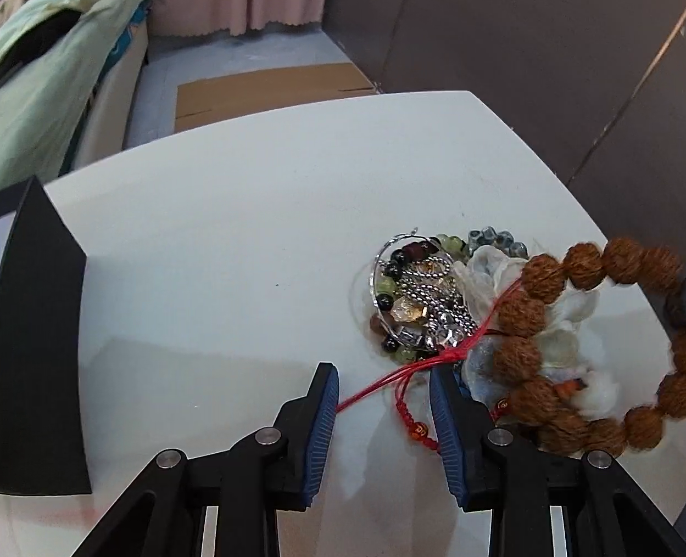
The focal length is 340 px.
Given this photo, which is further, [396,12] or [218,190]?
[396,12]

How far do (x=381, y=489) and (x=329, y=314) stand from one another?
7.1cm

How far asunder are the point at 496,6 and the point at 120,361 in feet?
2.650

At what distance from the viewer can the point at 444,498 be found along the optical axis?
103mm

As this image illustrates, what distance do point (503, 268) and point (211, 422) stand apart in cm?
12.8

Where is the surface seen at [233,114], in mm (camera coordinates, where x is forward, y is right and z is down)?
(882, -335, -481)

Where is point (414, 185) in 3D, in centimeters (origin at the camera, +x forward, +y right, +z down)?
(18.0, 3.9, -5.2)

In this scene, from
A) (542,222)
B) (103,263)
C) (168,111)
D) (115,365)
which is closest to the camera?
(115,365)

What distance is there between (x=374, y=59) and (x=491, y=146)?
1.022 meters

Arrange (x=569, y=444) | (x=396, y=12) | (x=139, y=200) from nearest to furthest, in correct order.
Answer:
(x=569, y=444) < (x=139, y=200) < (x=396, y=12)

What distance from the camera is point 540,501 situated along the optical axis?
0.047 metres

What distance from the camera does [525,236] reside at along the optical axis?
171mm

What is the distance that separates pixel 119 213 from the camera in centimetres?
15.0

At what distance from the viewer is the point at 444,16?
626mm

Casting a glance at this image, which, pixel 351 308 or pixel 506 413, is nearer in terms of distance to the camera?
pixel 506 413

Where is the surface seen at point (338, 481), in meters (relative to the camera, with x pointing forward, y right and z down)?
(0.104, -0.003, 0.072)

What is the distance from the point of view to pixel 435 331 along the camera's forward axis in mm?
125

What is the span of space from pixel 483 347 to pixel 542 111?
601 millimetres

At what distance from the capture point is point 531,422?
0.092 m

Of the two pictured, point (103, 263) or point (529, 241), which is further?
point (529, 241)

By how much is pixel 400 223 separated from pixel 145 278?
125 millimetres

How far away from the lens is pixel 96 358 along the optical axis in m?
0.113

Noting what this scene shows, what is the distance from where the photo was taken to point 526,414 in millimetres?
93
